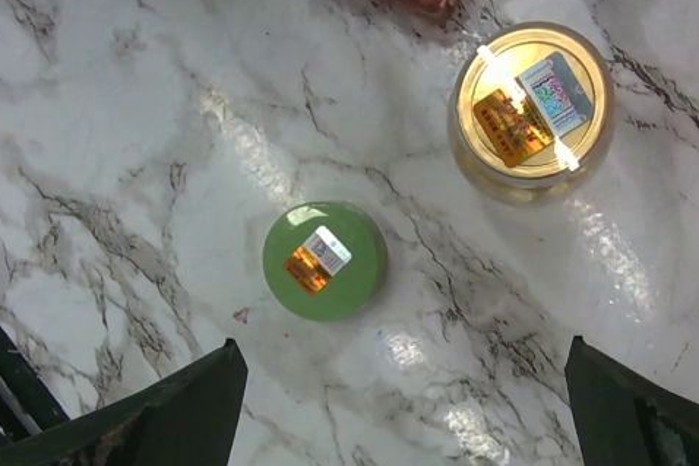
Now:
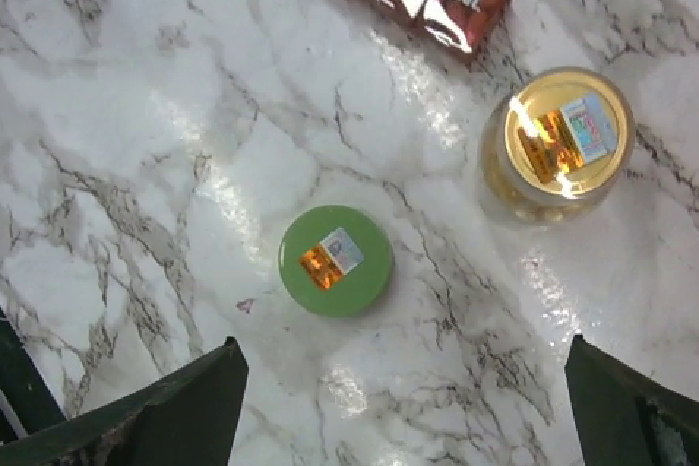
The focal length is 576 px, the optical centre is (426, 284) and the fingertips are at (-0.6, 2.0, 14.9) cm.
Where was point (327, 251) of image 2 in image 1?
[312, 252]
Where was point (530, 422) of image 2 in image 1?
[553, 411]
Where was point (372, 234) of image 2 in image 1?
[357, 229]
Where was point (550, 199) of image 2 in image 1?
[521, 182]
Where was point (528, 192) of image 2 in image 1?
[496, 176]
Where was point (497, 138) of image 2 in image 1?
[458, 116]
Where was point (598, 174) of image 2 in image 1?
[578, 145]
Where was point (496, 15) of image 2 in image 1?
out of view
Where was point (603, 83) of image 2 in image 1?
[570, 37]
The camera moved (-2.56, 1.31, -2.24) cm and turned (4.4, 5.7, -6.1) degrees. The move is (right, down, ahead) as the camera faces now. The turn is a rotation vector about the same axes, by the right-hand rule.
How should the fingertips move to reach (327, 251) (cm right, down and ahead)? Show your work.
Match in image 1: (312, 252)
Lens distortion: small
With the camera's turn undone = (312, 252) rotated by (-4.4, -5.7, 6.1) degrees = (253, 281)
Shift in x = 253 - 327 = -74 px
Pixels from centre = 253 - 426 = -173 px
Depth = (focal length * move right - pixels from centre * move ahead) / shift = (576 * (-2.56) - (-173) * (-2.24)) / (-74) = (-1474.56 - 387.52) / (-74) = -1862.08 / (-74) = 25.2 cm
Right of the camera = (x - centre x) * depth / focal length = (327 - 426) * 25.2 / 576 = -4.3 cm
Down from the camera = (y - centre y) * depth / focal length = (251 - 284) * 25.2 / 576 = -1.4 cm
From the fingertips = (right, down, depth) - fingertips = (-4.3, -1.4, 25.2) - (-0.6, 2.0, 14.9) = (-3.7, -3.4, 10.3) cm
Between the fingers? no
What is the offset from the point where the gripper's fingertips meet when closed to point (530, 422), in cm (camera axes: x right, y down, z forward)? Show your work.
Match in image 1: (553, 411)
Lens distortion: small
With the camera's turn undone = (553, 411) rotated by (-4.4, -5.7, 6.1) degrees = (480, 466)
Shift in x = 480 - 530 = -50 px
Pixels from centre = 480 - 426 = 54 px
Depth = (focal length * move right - pixels from centre * move ahead) / shift = (576 * (-2.56) - 54 * (-2.24)) / (-50) = (-1474.56 - (-120.96)) / (-50) = -1353.6 / (-50) = 27.1 cm
Right of the camera = (x - centre x) * depth / focal length = (530 - 426) * 27.1 / 576 = 4.9 cm
Down from the camera = (y - centre y) * depth / focal length = (422 - 284) * 27.1 / 576 = 6.5 cm
From the fingertips = (right, down, depth) - fingertips = (4.9, 6.5, 27.1) - (-0.6, 2.0, 14.9) = (5.5, 4.5, 12.2) cm
Between the fingers? no
